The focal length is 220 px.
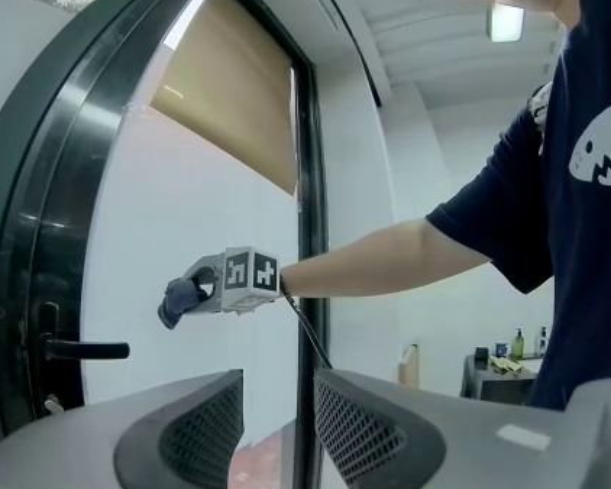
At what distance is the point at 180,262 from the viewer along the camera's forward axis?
402 mm

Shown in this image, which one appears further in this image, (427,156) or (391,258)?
(427,156)

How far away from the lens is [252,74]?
677 millimetres

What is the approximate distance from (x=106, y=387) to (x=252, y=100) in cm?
85.4

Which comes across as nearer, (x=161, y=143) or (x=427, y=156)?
(x=161, y=143)

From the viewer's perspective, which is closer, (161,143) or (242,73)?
(161,143)

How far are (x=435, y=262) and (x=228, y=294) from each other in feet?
1.00

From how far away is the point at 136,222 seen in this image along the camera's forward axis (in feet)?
1.08

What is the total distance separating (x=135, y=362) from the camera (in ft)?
0.91

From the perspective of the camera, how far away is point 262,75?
73.3cm

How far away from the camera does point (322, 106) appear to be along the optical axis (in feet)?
3.31

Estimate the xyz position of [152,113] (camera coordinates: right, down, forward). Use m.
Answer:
(-0.313, -0.293, 0.370)

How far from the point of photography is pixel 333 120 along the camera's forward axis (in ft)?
3.21

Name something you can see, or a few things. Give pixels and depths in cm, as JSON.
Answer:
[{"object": "handle", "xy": [81, 349], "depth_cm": 15.8}]

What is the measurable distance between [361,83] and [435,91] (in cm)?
73.1

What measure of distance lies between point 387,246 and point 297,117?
0.91m

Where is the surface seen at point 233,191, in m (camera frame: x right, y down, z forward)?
(-0.192, -0.148, 0.573)

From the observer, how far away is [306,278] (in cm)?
35.2
